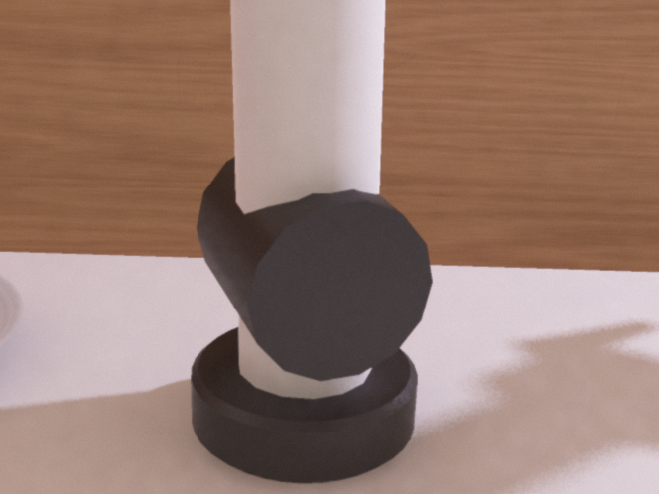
1. Which object has the greater depth, the spot at pixel 29,443 or the spot at pixel 609,125? Answer in a sentence.
Between the spot at pixel 29,443 and the spot at pixel 609,125, the object deeper in the scene is the spot at pixel 609,125.
2. I want the one farther from the camera, the spot at pixel 206,208 or the spot at pixel 10,31. Answer in a sentence.
Looking at the spot at pixel 206,208 and the spot at pixel 10,31, the one further back is the spot at pixel 10,31.
3. Estimate, in the real 3D scene, the distance from the spot at pixel 265,242 to the spot at pixel 619,42. Answer in a sentence.
The spot at pixel 619,42 lies at a distance from the spot at pixel 265,242 of about 47.2 centimeters.
4. Which lies at a shorter distance from the camera: the spot at pixel 619,42 or the spot at pixel 265,242? Answer in a sentence.
In this photo, of the spot at pixel 619,42 and the spot at pixel 265,242, the one closer to the camera is the spot at pixel 265,242.
5. what's the real distance the spot at pixel 609,125 to the spot at pixel 206,208
Answer in a sentence.
A straight line from the spot at pixel 609,125 to the spot at pixel 206,208 would be 43.8 centimeters long.
6. The spot at pixel 289,205 — depth? Answer in a sentence.
The camera is separated from the spot at pixel 289,205 by 45.6 centimeters.
